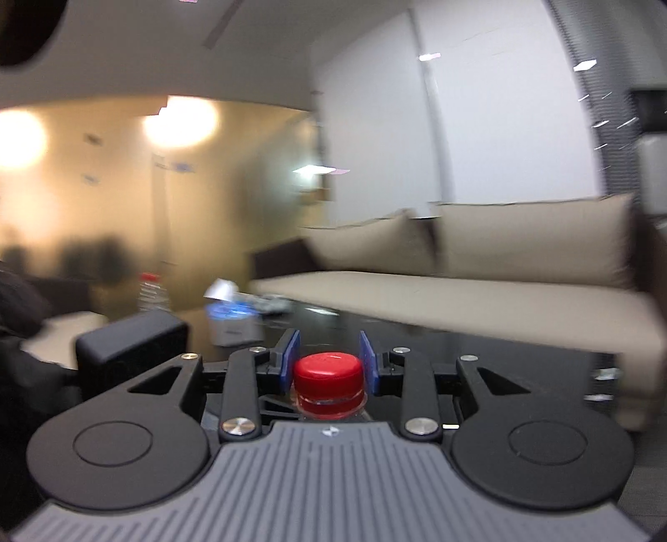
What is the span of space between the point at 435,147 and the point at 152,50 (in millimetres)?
3317

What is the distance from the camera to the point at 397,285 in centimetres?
138.0

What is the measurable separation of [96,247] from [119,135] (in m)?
1.19

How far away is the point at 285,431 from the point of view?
0.06 metres

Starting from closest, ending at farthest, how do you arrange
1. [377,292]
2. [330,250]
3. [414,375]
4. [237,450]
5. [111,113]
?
[237,450] < [414,375] < [377,292] < [330,250] < [111,113]

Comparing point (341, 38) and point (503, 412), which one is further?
point (341, 38)

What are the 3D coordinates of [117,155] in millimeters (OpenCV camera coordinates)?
(-2205, -1121, 2504)

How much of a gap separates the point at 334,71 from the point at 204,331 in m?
2.42

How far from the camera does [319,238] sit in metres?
2.14

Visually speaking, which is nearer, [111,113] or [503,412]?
[503,412]

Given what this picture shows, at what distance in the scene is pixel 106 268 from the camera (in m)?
2.52

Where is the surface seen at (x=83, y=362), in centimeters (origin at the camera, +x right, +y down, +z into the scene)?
(-15.0, 6.0, 13.5)

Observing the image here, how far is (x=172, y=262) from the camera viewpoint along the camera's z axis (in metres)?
2.95

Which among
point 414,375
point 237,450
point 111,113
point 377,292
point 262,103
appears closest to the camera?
point 237,450

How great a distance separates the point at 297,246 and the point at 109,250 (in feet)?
6.62

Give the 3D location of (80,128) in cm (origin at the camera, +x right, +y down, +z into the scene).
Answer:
(-260.4, -140.5, 219.0)

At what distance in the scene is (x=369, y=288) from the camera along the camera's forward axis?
1.40m

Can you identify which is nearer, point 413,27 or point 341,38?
point 413,27

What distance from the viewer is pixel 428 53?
5.440 ft

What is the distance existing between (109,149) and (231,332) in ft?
9.84

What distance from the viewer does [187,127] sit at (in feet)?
9.66

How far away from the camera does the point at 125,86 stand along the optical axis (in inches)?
95.16

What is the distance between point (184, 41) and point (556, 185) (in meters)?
3.99
